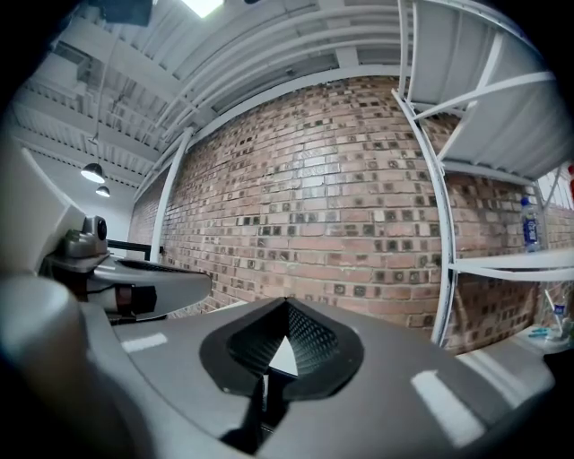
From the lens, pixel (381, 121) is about 56.4 centimetres away.
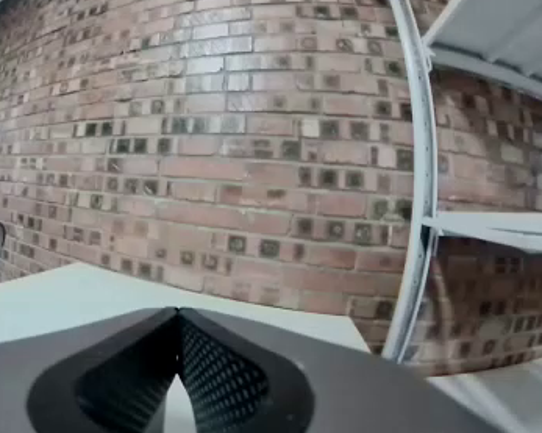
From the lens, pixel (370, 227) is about 61.0 centimetres away.
